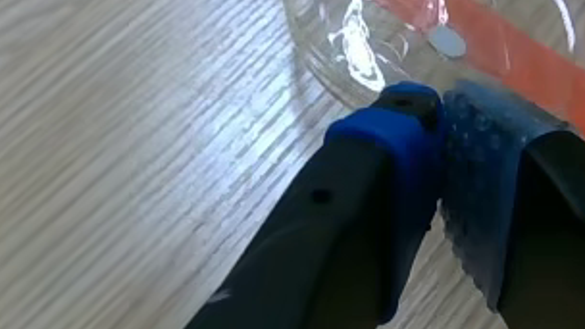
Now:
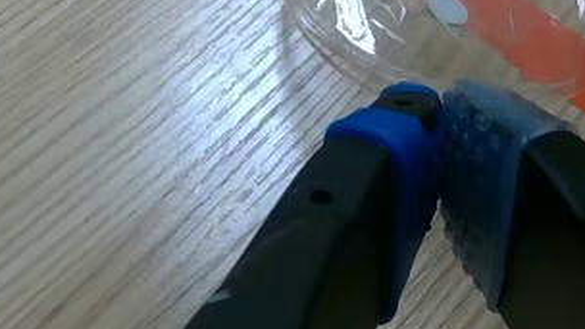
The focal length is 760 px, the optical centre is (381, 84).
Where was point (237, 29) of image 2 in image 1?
[253, 72]
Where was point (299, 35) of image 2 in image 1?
[310, 75]
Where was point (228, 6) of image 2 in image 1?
[243, 51]
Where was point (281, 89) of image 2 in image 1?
[296, 126]
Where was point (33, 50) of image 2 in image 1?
[68, 101]
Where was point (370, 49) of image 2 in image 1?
[376, 85]
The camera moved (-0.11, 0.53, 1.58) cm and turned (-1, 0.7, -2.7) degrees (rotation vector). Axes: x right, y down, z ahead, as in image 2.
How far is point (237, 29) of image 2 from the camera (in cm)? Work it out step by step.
Match in image 1: (253, 72)
Lens distortion: small
Without the rotation = (253, 72) rotated by (1, -0.7, 2.7) degrees = (244, 52)
Disparity in y = 52 - 29 = 23 px
Pixels from centre = 52 - 84 = -32 px
Depth = (focal length * move down - pixels from centre * move ahead) / disparity = (760 * 0.53 - (-32) * 1.58) / 23 = (402.8 - (-50.56)) / 23 = 453.36 / 23 = 19.7 cm
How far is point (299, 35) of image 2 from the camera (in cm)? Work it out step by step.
Match in image 1: (310, 75)
Lens distortion: small
Without the rotation = (310, 75) rotated by (1, -0.7, 2.7) degrees = (301, 58)
Disparity in y = 58 - 35 = 23 px
Pixels from centre = 58 - 84 = -26 px
Depth = (focal length * move down - pixels from centre * move ahead) / disparity = (760 * 0.53 - (-26) * 1.58) / 23 = (402.8 - (-41.08)) / 23 = 443.88 / 23 = 19.3 cm
